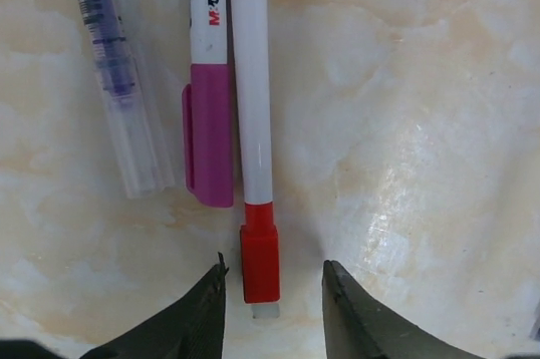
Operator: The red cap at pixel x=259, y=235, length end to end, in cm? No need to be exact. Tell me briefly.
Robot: Approximately 3cm.
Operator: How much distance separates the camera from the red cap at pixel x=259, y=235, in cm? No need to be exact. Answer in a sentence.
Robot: The depth is 14cm.
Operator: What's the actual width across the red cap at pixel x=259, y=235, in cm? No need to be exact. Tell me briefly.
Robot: Best guess: 1cm.
